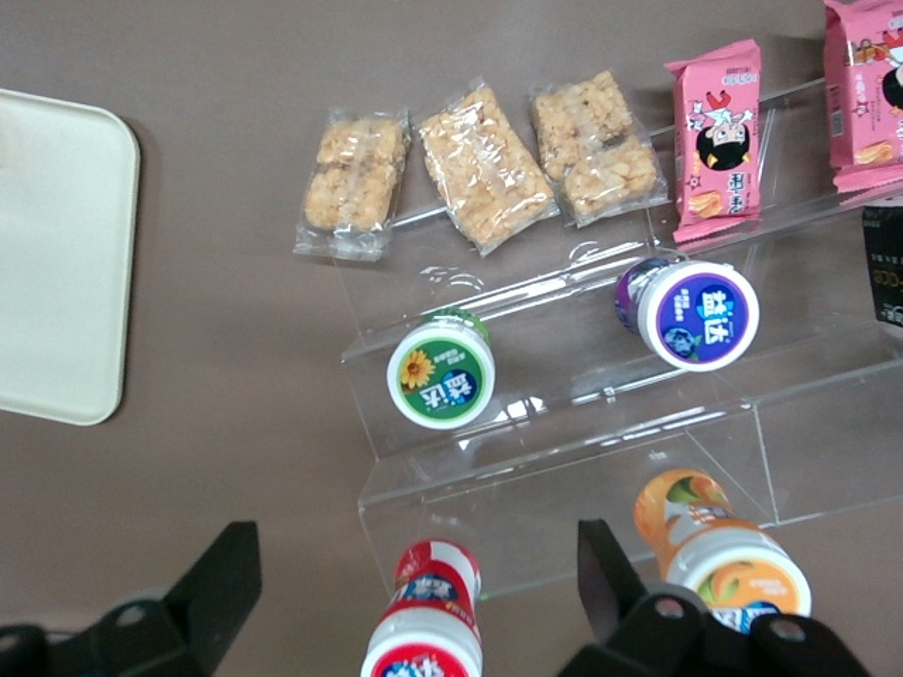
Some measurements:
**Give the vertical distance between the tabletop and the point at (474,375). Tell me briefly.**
Its height is 17.1 cm.

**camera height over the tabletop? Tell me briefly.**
The camera is at 44.0 cm.

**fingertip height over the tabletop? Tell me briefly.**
The drop is 29.8 cm.

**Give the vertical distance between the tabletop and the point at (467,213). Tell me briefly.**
Its height is 4.2 cm.

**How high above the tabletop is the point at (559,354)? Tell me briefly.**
Its height is 0.0 cm.

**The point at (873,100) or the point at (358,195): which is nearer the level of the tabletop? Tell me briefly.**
The point at (358,195) is lower.

